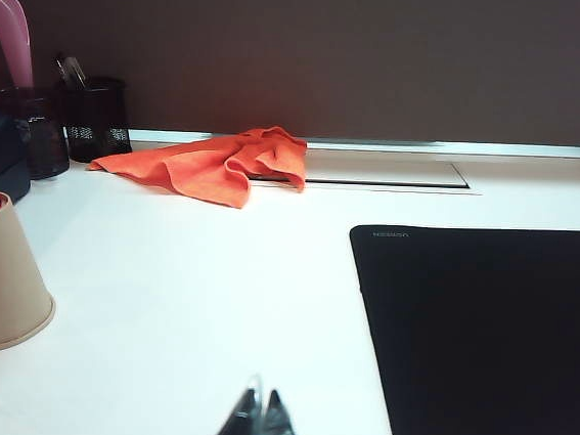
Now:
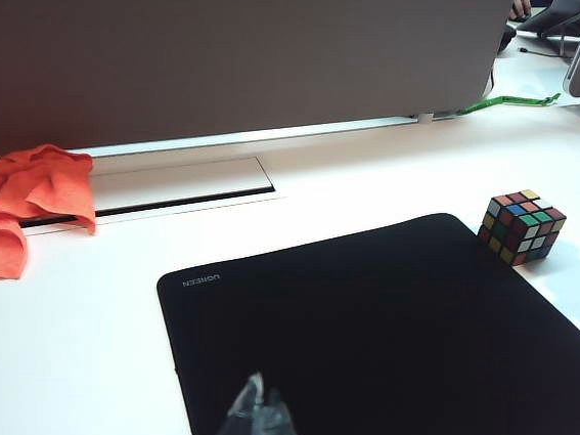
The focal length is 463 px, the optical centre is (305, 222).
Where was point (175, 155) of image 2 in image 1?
[376, 154]
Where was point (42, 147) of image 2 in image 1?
[272, 128]
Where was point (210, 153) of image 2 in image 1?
[408, 156]
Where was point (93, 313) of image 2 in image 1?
[294, 240]
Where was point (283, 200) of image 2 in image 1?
[477, 196]
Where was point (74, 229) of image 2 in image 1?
[286, 188]
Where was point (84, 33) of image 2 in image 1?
[326, 35]
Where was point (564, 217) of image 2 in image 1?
out of view
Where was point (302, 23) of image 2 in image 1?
[522, 36]
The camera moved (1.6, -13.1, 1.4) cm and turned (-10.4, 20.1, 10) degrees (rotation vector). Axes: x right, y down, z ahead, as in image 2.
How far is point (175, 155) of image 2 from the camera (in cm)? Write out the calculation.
Match in image 1: (376, 154)
Lens distortion: small
Without the rotation = (376, 154) rotated by (10.4, -20.1, -10) degrees = (190, 65)
Shift in y = 65 - 155 = -90 px
Pixels from centre = 65 - 222 = -157 px
Depth = (focal length * move down - pixels from centre * move ahead) / shift = (463 * (-13.1) - (-157) * 1.4) / (-90) = (-6065.3 - (-219.8)) / (-90) = -5845.5 / (-90) = 65.0 cm
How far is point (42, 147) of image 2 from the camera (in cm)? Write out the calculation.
Match in image 1: (272, 128)
Lens distortion: small
Without the rotation = (272, 128) rotated by (10.4, -20.1, -10) degrees = (63, 45)
Shift in y = 45 - 147 = -102 px
Pixels from centre = 45 - 222 = -177 px
Depth = (focal length * move down - pixels from centre * move ahead) / shift = (463 * (-13.1) - (-177) * 1.4) / (-102) = (-6065.3 - (-247.8)) / (-102) = -5817.5 / (-102) = 57.0 cm
